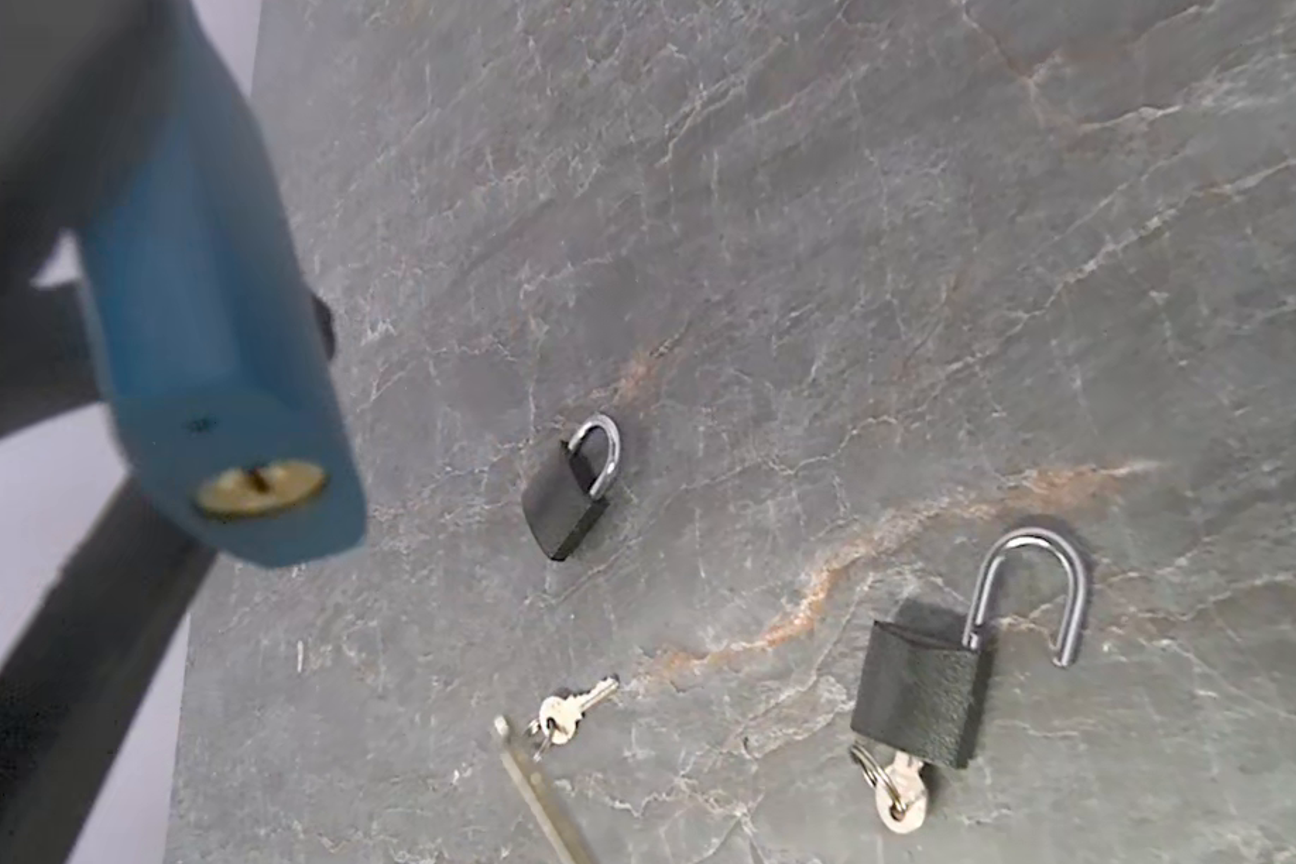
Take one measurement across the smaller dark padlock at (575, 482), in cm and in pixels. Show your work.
Physical span ≈ 5.0 cm
Opposite edges: (536, 541), (615, 424)
Apparent span = √((615 − 536)² + (541 − 424)²) = 141 px
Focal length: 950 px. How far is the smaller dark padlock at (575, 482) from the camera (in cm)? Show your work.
Depth = focal length × physical span / apparent span = 950 × 5.0 / 141 = 33.7 cm
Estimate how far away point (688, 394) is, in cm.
32.1
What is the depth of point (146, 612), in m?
0.098
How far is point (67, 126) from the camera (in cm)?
6.2
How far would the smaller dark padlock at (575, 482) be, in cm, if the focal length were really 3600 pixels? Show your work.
Depth = focal length × physical span / apparent span = 3600 × 5.0 / 141 = 127.7 cm
